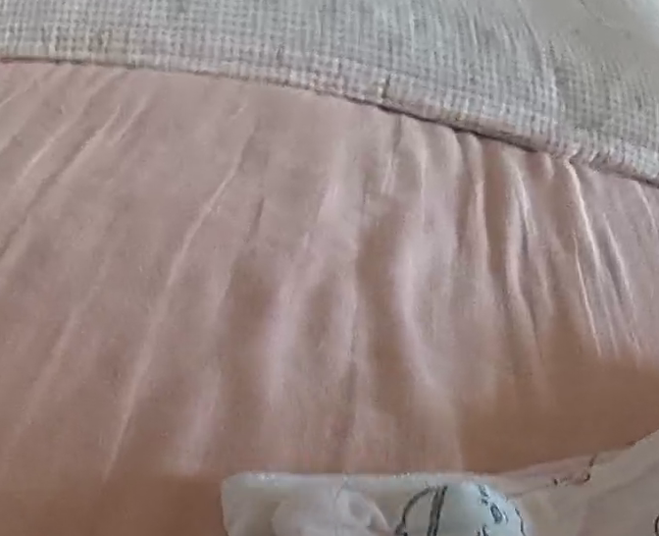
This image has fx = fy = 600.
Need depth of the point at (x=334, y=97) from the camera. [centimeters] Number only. 30.3
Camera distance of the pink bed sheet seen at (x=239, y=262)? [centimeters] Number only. 20.9
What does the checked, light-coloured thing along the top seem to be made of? It seems to be made of woven fabric.
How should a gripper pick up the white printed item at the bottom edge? Gently pinch a loose fold and lift slowly.
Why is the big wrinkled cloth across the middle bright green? It isn't green; it's pink.
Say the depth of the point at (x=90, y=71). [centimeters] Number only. 29.0
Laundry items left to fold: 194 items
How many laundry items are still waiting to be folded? 194 items
